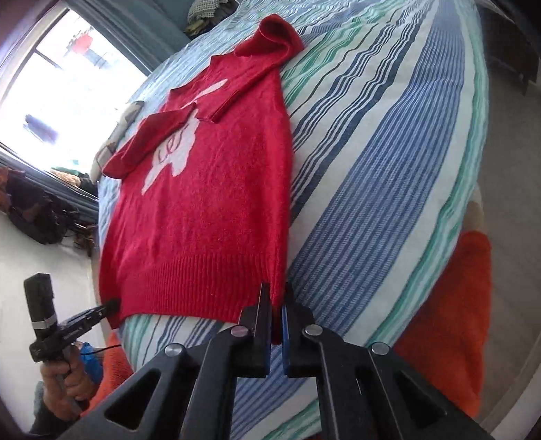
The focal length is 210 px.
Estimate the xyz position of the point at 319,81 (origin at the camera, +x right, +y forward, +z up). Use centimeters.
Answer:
(4.5, 16.5, 13.0)

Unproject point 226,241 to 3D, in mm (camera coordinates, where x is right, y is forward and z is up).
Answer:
(-30, 146, -14)

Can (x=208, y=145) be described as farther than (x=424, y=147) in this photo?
Yes

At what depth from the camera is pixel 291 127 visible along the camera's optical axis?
0.159 metres

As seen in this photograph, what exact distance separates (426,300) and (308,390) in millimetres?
82

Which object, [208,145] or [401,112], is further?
[208,145]

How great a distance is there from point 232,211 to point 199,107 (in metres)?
0.235

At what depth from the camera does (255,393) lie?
100mm

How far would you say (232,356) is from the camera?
0.202ft

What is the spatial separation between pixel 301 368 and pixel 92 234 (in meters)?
2.568

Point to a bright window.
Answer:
(47, 83)

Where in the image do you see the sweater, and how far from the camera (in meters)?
(210, 204), 0.169 meters

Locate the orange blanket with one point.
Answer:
(455, 308)

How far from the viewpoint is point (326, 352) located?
0.198 ft

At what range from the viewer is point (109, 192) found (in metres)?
0.407

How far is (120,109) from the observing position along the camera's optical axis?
28.04 inches

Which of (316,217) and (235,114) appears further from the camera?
(235,114)

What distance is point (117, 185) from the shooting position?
393 mm

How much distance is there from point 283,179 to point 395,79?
0.136 metres

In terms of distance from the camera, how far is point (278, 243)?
12.0 centimetres
